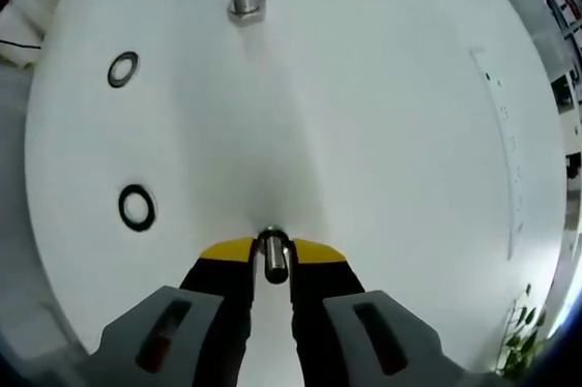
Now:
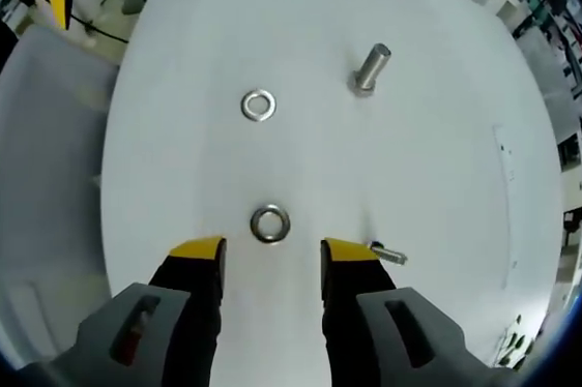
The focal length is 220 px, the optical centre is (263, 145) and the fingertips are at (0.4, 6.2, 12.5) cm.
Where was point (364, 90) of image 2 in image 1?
[244, 14]
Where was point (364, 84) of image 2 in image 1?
[245, 5]
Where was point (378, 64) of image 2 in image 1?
out of view
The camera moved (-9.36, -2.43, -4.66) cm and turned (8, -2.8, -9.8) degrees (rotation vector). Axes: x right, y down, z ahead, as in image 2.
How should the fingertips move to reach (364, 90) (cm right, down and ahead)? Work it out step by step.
Same point in image 1: (244, 14)
Lens distortion: too large to triangulate
Depth ~ 21.3 cm
Right of the camera ~ 10.7 cm
Down from the camera ~ -5.9 cm
Offset = (right, down, depth) - fingertips = (10.7, -5.9, 21.3) - (0.4, 6.2, 12.5) = (10.3, -12.1, 8.8) cm
Would the fingertips close on that exact spot? no
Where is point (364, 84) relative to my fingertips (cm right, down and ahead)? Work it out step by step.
Same point in image 1: (245, 5)
Lens distortion: too large to triangulate
Depth ~ 20.8 cm
Right of the camera ~ 10.5 cm
Down from the camera ~ -6.4 cm
Offset = (right, down, depth) - fingertips = (10.5, -6.4, 20.8) - (0.4, 6.2, 12.5) = (10.1, -12.6, 8.3) cm
Would the fingertips close on that exact spot? no
